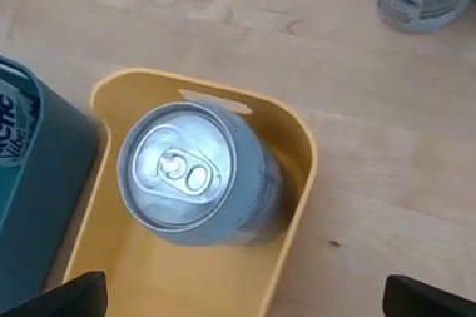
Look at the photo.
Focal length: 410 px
For the fingertips to be even with the silver soda can at x=199, y=174, the arm must advance 65 mm.
The forward offset of the orange tray at x=191, y=293 from the gripper's fingertips along the gripper's pointing direction is 159 mm.
Looking down the gripper's axis, the fingertips are behind the silver-and-blue soda can at x=416, y=8 by 159 mm.
